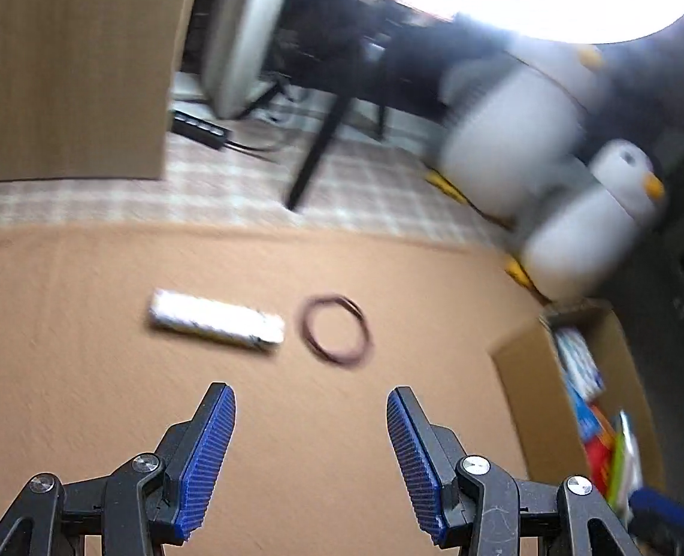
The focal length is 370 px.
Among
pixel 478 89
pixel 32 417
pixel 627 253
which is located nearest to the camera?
pixel 32 417

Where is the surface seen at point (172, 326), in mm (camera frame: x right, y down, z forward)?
(-104, 30, 209)

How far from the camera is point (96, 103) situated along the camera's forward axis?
0.673 feet

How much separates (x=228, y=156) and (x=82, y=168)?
135 mm

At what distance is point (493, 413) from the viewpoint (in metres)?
0.275

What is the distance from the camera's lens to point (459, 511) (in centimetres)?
6.6

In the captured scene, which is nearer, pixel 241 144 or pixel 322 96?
pixel 241 144

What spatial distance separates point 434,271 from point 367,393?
0.146 meters

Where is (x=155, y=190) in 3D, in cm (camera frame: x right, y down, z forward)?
(-15.0, -7.3, 26.7)

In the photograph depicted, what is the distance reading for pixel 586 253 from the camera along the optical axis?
1.049ft

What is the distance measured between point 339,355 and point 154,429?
130 millimetres

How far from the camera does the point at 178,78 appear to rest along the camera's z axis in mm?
334

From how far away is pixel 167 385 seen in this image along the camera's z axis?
0.192 meters

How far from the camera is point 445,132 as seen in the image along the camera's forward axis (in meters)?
0.408

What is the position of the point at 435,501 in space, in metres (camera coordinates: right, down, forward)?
(0.021, 0.048, 0.068)

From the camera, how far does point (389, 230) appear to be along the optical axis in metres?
0.348

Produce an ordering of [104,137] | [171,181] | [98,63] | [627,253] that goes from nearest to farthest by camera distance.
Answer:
[98,63]
[104,137]
[171,181]
[627,253]

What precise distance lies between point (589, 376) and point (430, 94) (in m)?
0.385

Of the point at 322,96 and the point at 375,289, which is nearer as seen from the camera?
the point at 375,289

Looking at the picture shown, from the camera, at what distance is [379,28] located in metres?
0.256

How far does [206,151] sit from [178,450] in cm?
29.9

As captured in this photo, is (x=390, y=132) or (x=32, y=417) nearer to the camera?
(x=32, y=417)

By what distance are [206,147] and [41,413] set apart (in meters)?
0.267
